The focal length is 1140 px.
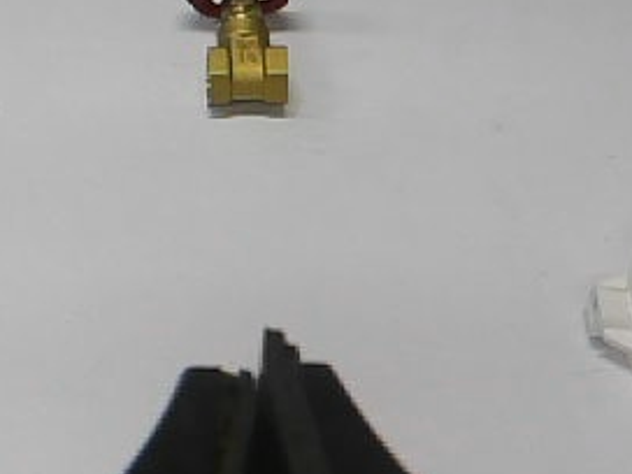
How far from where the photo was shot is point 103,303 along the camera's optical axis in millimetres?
403

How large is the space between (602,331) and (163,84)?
0.684 feet

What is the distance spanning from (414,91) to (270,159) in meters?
0.077

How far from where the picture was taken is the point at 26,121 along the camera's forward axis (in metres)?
0.463

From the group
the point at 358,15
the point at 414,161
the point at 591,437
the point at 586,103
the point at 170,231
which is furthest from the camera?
the point at 358,15

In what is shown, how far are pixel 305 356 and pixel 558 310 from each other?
0.095 m

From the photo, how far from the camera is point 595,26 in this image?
53.6 cm

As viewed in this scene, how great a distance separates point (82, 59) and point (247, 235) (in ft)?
0.411

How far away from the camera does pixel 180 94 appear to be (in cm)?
48.3

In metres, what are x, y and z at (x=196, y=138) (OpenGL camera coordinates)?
(-0.049, 0.041, -0.465)

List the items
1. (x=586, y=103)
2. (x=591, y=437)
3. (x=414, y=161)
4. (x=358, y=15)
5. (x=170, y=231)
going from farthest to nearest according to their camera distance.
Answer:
(x=358, y=15)
(x=586, y=103)
(x=414, y=161)
(x=170, y=231)
(x=591, y=437)

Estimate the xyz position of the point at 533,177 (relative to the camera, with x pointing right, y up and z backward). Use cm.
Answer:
(8.7, 2.4, -46.5)

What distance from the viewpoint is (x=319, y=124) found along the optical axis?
0.476 meters

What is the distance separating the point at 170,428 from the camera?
0.357 feet

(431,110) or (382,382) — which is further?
(431,110)

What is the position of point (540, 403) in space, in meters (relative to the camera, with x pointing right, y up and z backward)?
(0.075, -0.055, -0.391)

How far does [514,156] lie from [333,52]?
0.315 feet

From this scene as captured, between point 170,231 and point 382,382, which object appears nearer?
point 382,382

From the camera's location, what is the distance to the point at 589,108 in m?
0.496

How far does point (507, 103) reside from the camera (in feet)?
1.622

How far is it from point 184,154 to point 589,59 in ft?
0.631

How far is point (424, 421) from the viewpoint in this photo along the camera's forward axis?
0.381m

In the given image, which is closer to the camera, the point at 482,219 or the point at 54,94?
the point at 482,219
